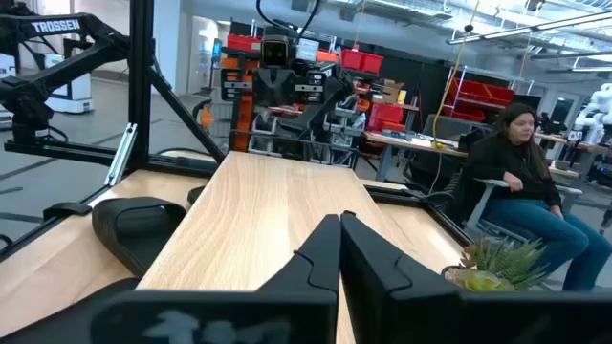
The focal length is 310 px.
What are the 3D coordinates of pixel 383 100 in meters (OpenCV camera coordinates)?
(0.547, -0.513, 2.203)

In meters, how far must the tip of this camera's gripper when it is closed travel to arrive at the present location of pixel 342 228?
0.019

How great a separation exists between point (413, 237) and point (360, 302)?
57.3cm

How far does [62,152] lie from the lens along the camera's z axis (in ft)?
2.192

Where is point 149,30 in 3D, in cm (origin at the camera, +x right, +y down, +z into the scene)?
(-31.4, -28.4, 60.9)

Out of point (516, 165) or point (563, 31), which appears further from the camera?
point (563, 31)

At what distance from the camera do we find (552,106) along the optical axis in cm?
384.0

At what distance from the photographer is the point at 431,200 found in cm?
77.5

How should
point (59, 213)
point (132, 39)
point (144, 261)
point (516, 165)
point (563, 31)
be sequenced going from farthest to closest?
point (563, 31)
point (516, 165)
point (132, 39)
point (59, 213)
point (144, 261)

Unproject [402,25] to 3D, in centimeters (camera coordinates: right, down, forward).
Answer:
(121.9, -189.6, 394.7)

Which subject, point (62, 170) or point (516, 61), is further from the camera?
point (516, 61)

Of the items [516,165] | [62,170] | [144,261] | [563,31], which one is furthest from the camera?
[563,31]

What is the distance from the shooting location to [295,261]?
0.231ft

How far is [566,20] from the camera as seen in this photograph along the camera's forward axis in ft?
11.582

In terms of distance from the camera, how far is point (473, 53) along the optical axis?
395.7 centimetres

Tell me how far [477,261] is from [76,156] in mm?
797

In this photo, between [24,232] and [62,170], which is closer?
[24,232]

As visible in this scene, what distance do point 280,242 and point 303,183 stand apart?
0.463ft

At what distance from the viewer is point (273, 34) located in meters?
0.531

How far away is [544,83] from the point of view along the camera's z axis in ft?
12.722

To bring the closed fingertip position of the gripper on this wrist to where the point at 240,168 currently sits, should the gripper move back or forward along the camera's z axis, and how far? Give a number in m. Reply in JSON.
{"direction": "forward", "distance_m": 0.295}

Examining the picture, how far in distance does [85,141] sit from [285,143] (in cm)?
249.0

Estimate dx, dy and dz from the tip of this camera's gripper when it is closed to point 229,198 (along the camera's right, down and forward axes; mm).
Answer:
(-91, 8, 211)

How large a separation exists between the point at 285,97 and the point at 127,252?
336 millimetres

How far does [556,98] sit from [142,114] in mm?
4778

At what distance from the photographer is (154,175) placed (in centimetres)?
66.8

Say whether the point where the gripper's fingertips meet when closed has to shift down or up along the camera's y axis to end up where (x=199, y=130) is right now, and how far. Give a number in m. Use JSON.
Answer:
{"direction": "up", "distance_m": 0.113}
